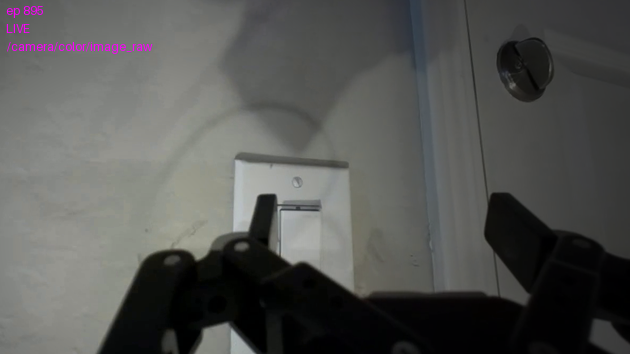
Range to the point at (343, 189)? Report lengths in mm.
263 mm.
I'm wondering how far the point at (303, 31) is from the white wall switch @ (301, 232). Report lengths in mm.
145 mm.
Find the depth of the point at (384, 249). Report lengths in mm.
272 mm.
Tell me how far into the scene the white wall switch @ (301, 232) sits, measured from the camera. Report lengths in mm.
243 mm.
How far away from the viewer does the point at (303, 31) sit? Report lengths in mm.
281 mm.
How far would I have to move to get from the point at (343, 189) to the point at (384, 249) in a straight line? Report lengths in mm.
52 mm.
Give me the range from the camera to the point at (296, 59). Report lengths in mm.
274 mm.
